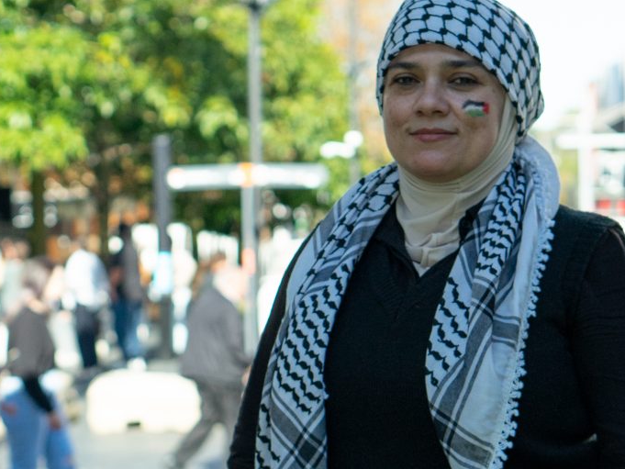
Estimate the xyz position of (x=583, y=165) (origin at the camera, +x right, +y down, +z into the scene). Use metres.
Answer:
(7.69, -1.96, 49.35)

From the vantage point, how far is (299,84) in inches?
1242

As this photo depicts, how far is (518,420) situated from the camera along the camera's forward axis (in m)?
2.53

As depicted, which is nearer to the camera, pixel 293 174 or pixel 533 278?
pixel 533 278

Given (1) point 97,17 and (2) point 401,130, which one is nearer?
(2) point 401,130

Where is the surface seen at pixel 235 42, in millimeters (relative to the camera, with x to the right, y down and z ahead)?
(-1240, -3086, 27875)

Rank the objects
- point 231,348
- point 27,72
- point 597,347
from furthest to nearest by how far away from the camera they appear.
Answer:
point 27,72
point 231,348
point 597,347

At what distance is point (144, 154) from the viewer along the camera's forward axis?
2918cm

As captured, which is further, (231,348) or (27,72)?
(27,72)

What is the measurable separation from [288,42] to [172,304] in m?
9.24

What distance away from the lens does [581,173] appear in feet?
171

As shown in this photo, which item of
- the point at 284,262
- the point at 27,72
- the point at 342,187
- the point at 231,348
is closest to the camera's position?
the point at 231,348

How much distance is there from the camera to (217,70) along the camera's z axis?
86.2 feet

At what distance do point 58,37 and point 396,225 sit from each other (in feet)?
58.3

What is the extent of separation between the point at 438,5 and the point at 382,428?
2.12ft

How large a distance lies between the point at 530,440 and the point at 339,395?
303mm

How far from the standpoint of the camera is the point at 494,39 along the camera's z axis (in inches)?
103

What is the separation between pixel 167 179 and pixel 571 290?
1829cm

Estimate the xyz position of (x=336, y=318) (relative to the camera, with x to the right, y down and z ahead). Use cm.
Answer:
(4, 13, 269)

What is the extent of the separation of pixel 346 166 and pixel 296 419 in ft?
112

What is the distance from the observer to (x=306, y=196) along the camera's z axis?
1225 inches

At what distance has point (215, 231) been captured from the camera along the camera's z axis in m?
31.0

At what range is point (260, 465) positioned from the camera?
2.77 m
